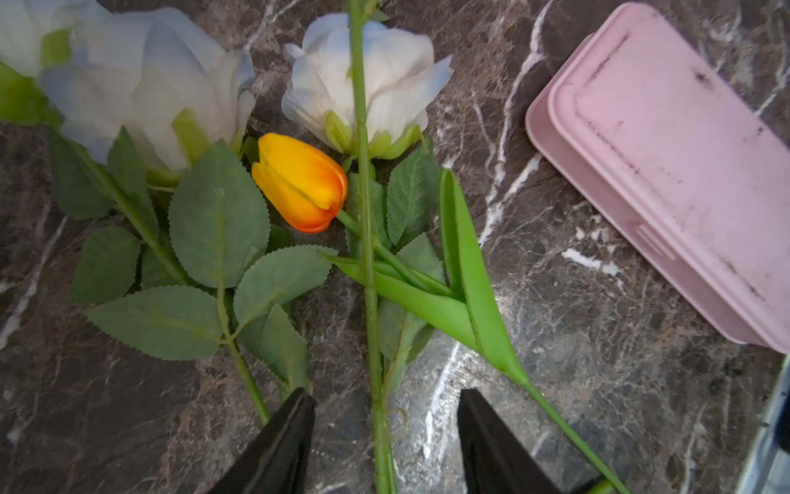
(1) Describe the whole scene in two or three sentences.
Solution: Several artificial-looking flowers with green stems and leaves lie on a dark, veined, marble-patterned surface, including pale blue-white blooms and an orange-yellow tulip. A closed pink case sits to the right. Two dark gripper fingers reach in from the bottom edge.
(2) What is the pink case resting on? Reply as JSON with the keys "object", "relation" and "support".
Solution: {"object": "pink case", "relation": "on", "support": "dark marble-patterned surface"}
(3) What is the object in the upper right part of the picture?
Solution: It is a closed pink case with rounded corners.
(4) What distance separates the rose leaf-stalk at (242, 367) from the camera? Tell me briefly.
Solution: About 13.3 centimeters.
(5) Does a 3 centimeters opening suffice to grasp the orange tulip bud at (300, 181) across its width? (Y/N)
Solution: N
